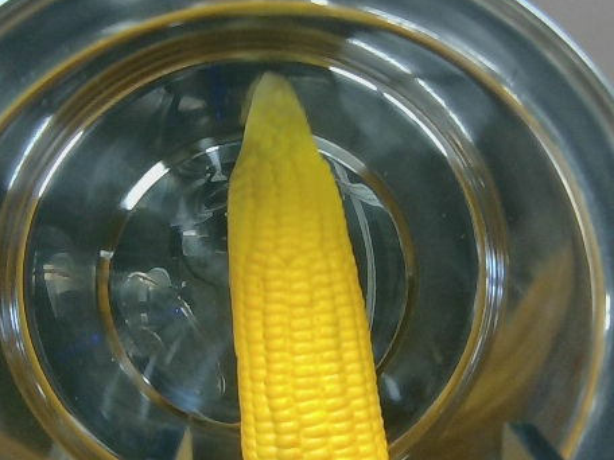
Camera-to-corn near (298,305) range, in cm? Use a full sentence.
Seen from the camera, the corn near (298,305) lies at a depth of 20.5 cm.
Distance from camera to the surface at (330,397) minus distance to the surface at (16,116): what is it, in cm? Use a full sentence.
The difference in camera distance, the surface at (330,397) minus the surface at (16,116), is 3.1 cm.
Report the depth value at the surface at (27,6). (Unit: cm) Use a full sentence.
The surface at (27,6) lies at roughly 15.0 cm from the camera.
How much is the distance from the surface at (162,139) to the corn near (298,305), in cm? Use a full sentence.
A straight line from the surface at (162,139) to the corn near (298,305) would be 9.5 cm long.
